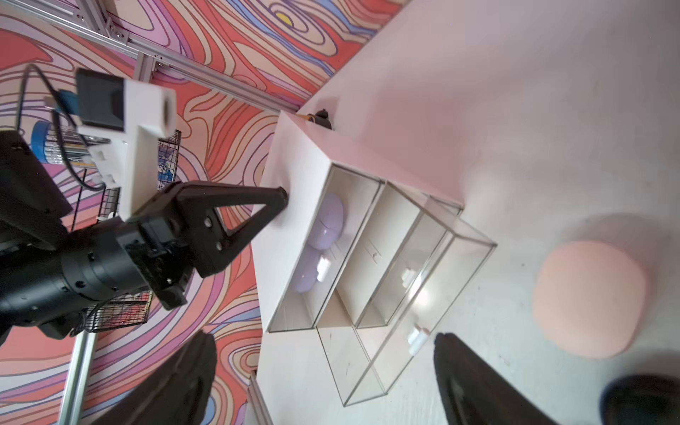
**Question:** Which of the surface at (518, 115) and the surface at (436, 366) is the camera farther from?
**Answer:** The surface at (518, 115)

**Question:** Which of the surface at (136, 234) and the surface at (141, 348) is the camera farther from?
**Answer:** The surface at (141, 348)

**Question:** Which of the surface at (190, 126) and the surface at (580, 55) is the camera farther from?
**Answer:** The surface at (190, 126)

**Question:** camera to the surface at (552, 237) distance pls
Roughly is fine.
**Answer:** 16 cm

